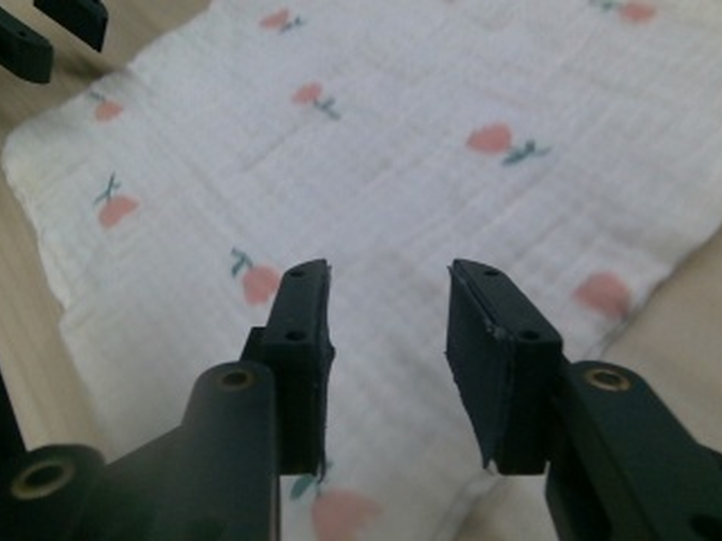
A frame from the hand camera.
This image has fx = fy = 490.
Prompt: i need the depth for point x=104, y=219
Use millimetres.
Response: 206

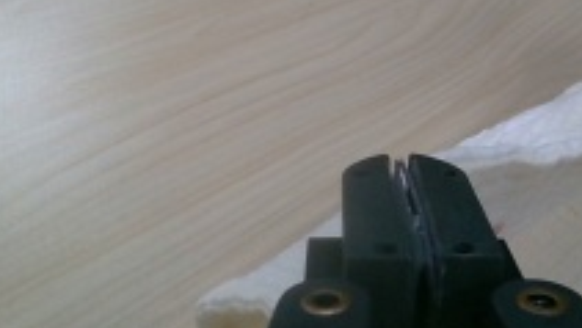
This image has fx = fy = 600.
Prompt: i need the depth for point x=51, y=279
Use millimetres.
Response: 227

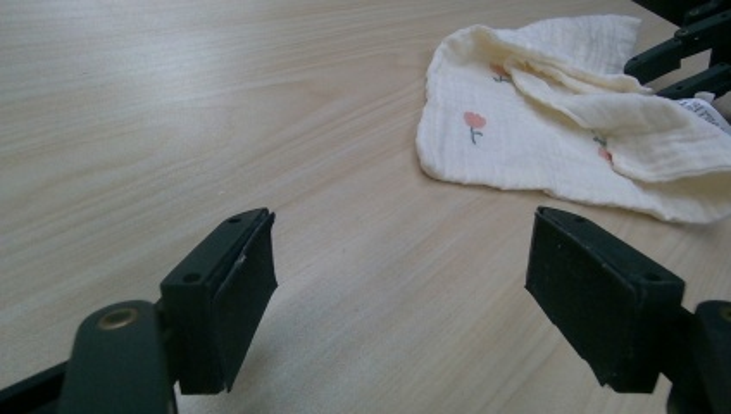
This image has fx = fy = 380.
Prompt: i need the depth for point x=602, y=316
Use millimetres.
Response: 73

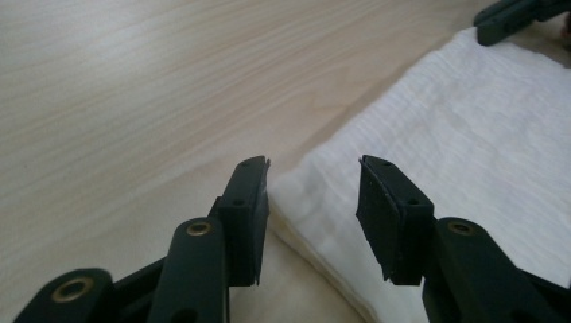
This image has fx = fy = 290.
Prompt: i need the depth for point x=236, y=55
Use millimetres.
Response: 191

